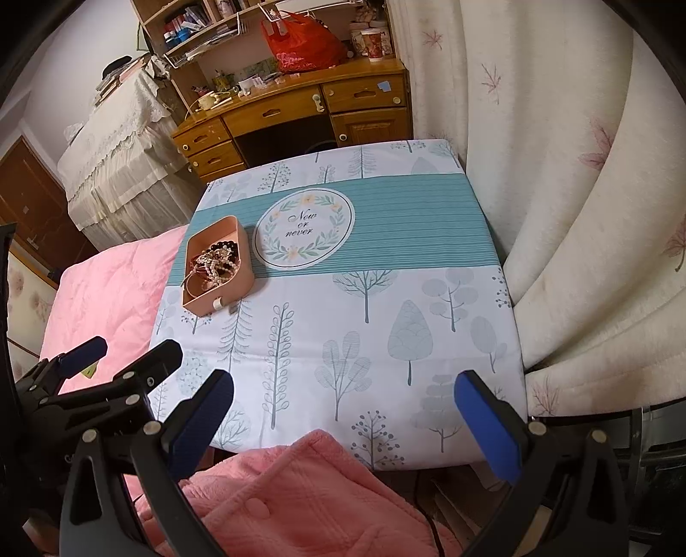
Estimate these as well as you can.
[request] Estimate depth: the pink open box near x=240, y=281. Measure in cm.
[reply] 41.0
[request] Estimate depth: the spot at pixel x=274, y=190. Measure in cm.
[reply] 55.6
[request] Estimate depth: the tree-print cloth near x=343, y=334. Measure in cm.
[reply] 36.4
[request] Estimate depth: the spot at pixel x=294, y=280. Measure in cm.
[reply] 42.5
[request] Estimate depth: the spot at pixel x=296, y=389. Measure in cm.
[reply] 34.1
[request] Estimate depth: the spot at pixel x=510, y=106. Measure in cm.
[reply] 22.0
